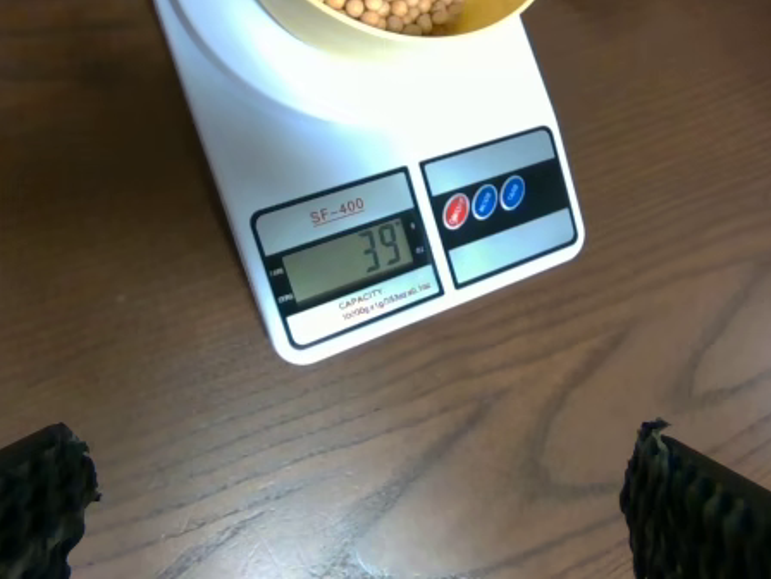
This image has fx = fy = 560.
The lateral correction needed for the scale @ (389, 164) is to the right.
To be level with the scale @ (389, 164), the gripper must still advance 15.0 cm.
Judging by the wrist camera, the tool tip reaches alignment with the bowl @ (320, 33) by moving up.
Looking through the wrist camera, the vertical separation between the gripper's forward line and the scale @ (389, 164) is 1.1 cm up.
With respect to the fingers, the bowl @ (320, 33) is located on the left.
From the lens, the bowl @ (320, 33) is about 17.6 cm away.
